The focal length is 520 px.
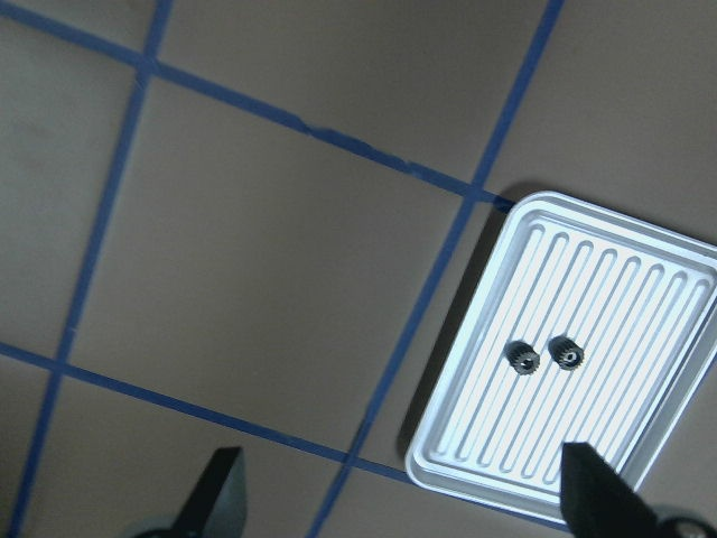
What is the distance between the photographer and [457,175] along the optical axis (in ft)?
1.217

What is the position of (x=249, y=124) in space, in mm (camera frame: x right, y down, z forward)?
(-76, -99, 357)

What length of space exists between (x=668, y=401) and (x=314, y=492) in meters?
0.304

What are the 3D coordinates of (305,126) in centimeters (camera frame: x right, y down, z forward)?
(-3.8, -9.8, 35.9)

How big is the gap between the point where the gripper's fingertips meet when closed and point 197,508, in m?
0.066

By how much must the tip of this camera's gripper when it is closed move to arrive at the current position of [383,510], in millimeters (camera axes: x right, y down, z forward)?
(8, 152, 291)

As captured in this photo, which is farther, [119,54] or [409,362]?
[409,362]

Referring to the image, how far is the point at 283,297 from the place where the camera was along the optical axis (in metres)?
0.394

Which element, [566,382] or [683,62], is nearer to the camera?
[683,62]

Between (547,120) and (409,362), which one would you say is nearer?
(547,120)

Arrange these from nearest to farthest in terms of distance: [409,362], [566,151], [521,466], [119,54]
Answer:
1. [119,54]
2. [566,151]
3. [409,362]
4. [521,466]

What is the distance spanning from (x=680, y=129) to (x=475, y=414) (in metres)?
0.260

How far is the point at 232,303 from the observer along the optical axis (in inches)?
15.51

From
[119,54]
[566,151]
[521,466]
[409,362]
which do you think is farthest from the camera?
[521,466]

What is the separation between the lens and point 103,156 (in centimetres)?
36.1

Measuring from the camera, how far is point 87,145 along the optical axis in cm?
35.9

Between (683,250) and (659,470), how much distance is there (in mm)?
197

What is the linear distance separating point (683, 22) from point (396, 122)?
0.666 ft

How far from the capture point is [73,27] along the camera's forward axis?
337mm

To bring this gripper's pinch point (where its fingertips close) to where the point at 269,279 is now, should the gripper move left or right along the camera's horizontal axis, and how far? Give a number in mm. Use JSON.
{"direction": "left", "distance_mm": 80}

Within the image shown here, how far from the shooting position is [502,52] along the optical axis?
0.349 meters

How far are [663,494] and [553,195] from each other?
29.5cm

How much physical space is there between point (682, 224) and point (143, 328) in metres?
0.412

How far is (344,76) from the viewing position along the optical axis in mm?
350

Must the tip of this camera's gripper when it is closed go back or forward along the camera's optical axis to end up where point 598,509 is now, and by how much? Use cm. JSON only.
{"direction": "back", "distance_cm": 3.9}

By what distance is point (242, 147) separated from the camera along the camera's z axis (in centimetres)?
36.2

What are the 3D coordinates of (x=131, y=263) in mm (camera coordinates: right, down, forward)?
(-169, -4, 383)
